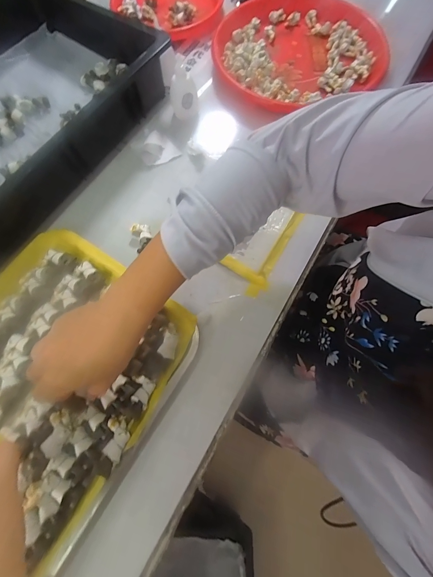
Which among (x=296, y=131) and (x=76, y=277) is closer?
(x=296, y=131)

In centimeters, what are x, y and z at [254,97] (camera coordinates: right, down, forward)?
(6.1, -30.7, 40.6)

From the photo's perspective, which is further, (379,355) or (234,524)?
(234,524)

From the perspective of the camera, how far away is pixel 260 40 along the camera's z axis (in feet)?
1.471

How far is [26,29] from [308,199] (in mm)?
622

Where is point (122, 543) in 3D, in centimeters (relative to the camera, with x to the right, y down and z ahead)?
(-11.0, 29.1, 38.1)

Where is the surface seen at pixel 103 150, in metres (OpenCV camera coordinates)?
(-0.183, -0.227, 0.424)

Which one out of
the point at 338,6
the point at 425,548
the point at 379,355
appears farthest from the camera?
the point at 338,6

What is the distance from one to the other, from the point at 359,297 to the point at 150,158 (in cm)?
35.8

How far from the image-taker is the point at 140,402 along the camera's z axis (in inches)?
12.29

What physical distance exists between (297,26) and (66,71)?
44.6 cm

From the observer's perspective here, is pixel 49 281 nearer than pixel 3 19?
Yes

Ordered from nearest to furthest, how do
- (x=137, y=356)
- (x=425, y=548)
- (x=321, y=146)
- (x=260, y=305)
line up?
(x=425, y=548)
(x=321, y=146)
(x=137, y=356)
(x=260, y=305)

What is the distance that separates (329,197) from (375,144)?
0.198 ft

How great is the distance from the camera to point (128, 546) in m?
0.383

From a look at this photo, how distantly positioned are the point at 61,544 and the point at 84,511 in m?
0.025

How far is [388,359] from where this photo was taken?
25.9 cm

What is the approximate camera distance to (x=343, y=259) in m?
0.476

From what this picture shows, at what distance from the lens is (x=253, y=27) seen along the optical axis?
0.459 m

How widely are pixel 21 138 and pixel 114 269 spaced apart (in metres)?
0.292

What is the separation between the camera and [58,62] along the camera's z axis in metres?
0.456

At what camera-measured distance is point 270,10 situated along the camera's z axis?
0.474 m

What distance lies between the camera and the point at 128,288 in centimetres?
24.2
